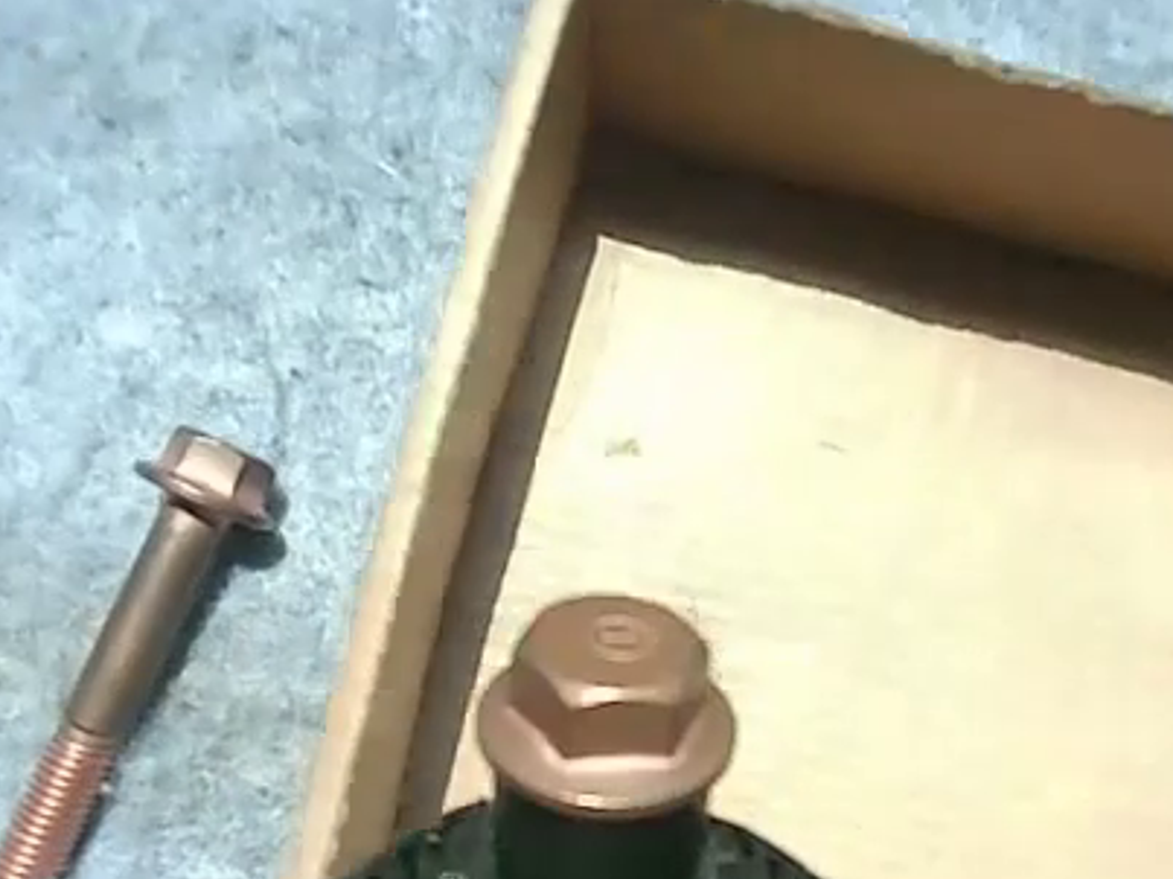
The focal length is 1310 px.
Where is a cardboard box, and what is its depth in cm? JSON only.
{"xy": [1078, 449], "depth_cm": 21.4}
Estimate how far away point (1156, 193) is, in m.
0.191
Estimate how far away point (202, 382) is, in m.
0.204
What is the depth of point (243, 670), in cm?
20.0
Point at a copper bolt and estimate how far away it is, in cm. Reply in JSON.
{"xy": [216, 487], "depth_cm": 18.6}
